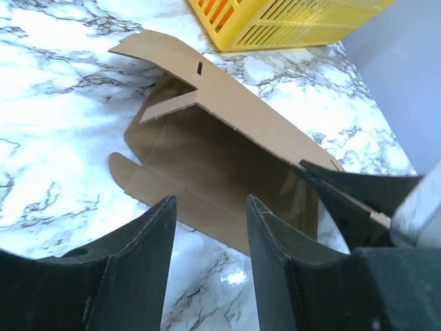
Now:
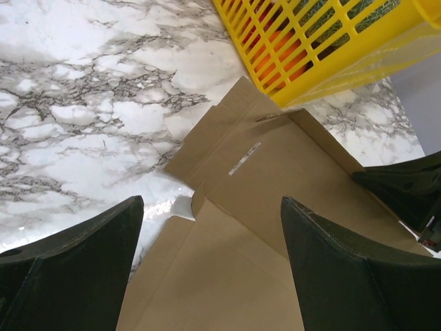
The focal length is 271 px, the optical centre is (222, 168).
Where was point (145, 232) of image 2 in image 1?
[56, 162]
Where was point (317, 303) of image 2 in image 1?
on the gripper
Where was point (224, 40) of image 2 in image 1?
out of view
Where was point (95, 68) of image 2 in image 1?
out of view
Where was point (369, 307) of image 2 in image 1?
on the gripper
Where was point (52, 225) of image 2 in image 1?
out of view
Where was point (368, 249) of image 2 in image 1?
on the gripper
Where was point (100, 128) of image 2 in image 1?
out of view
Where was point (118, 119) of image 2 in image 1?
[18, 28]
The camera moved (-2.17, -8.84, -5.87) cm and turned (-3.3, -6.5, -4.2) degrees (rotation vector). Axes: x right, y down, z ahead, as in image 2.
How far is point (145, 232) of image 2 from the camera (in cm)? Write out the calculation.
In image 1: (56, 162)
Lens distortion: small
Without the rotation = (56, 162) rotated by (3.3, 6.5, 4.2) degrees = (96, 137)
Shift in y = 137 - 232 = -95 px
Pixels from centre = 137 - 168 = -31 px
Depth = (focal length * move down - pixels from centre * move ahead) / shift = (271 * (-8.84) - (-31) * (-5.87)) / (-95) = (-2395.64 - 181.97) / (-95) = -2577.61 / (-95) = 27.1 cm
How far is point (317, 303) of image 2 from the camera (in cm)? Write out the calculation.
In image 1: it moves with the camera, so can't triangulate
Depth by eye ≈ 9.5 cm
